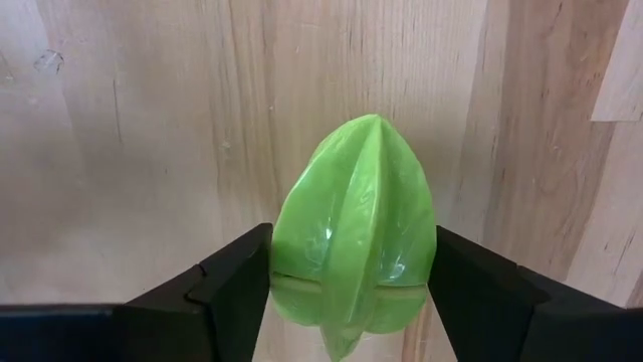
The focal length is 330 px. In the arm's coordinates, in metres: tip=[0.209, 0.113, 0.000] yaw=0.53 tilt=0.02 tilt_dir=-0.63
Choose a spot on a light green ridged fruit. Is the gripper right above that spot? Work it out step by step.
Light green ridged fruit: at (352, 259)
Where the gripper would land: (353, 241)
Gap right in the image ≈ -0.003 m
Gap up in the image ≈ 0.010 m, ignoring height (the point only appears below the landing spot because of the viewpoint)
Image right, in the arm's axes = (cos(yaw), sin(yaw)) = (cos(0.53), sin(0.53)) = (0.863, 0.506)
Image up, in the arm's axes = (-sin(yaw), cos(yaw)) = (-0.506, 0.863)
Move = gap right × image right + gap up × image up = -0.003 × (0.863, 0.506) + 0.010 × (-0.506, 0.863) = (-0.008, 0.007) m
Target = tip + move = (0.209, 0.113) + (-0.008, 0.007) = (0.201, 0.120) m
Length of the move = √((-0.008)² + 0.007²) = 0.011 m
Lined up (within 0.02 m)? 0.011 < 0.02, so yes
